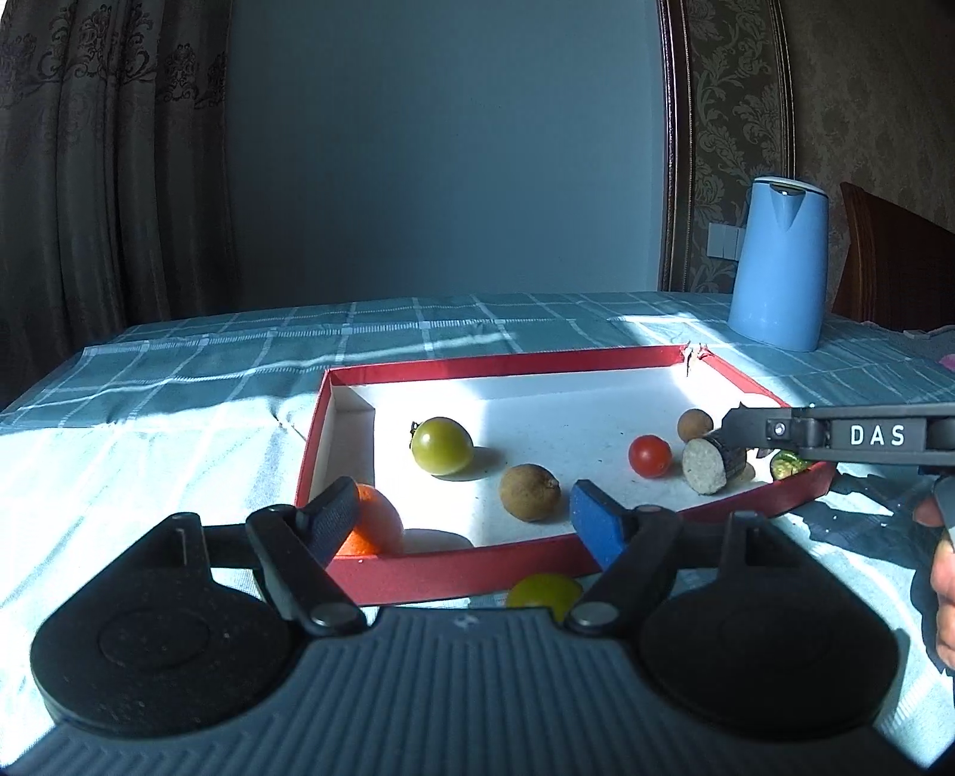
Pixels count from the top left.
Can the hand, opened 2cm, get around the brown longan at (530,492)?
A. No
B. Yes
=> A
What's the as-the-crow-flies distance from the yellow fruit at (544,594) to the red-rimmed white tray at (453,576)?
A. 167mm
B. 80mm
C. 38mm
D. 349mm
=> C
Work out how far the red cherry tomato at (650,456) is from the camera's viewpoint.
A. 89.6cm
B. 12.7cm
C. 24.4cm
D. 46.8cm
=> C
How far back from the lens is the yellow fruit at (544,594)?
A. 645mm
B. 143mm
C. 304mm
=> B
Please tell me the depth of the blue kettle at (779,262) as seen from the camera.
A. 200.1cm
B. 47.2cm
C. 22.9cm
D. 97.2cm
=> B
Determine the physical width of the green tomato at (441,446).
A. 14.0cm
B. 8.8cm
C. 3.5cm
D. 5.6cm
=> C
